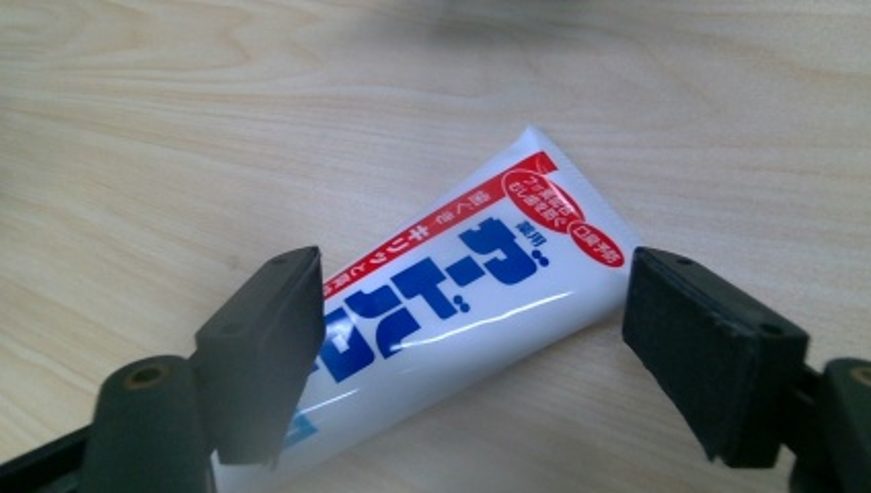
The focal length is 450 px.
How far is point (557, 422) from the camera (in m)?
0.122
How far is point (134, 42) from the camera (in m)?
0.232
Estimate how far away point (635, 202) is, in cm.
13.0
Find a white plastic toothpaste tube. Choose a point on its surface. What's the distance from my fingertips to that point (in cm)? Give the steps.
Where the fingertips would meet: at (470, 272), depth ≈ 11.2 cm
White plastic toothpaste tube: at (500, 272), depth ≈ 11.6 cm
Forward = object depth - fingertip depth = 11.6 - 11.2 = 0.4 cm
Right of the fingertips ≈ 0.8 cm
Down from the fingertips ≈ 0.0 cm
Distance = √(forward² + right² + down²) = √(0.4² + 0.8² + 0.0²) = 0.9 cm
